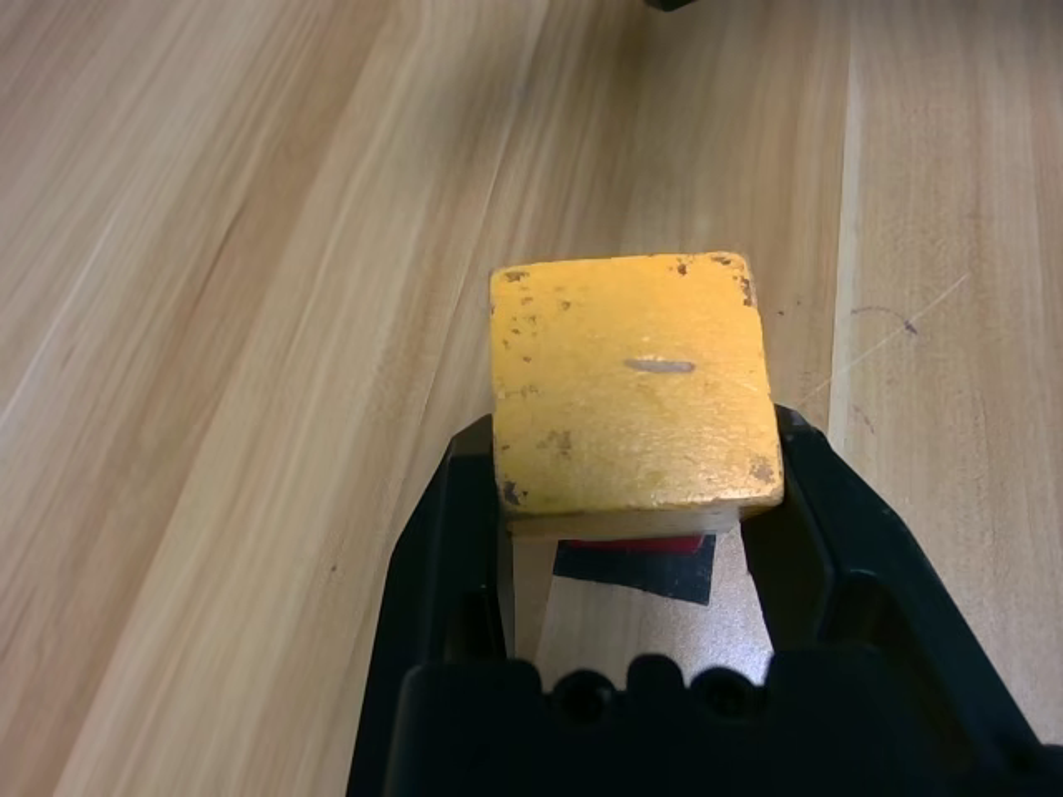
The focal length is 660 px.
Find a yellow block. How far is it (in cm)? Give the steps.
Position in the image: (636, 415)
Endpoints: (496, 407), (768, 387)
Apparent size = √((768 - 496)² + (407 - 387)²) = 273 px
Actual size ≈ 4.2 cm
Depth = focal length × actual size / apparent size = 660 × 4.2 / 273 = 10.2 cm
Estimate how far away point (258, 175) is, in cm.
28.4
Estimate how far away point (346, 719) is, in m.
0.199
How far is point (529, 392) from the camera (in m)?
0.104
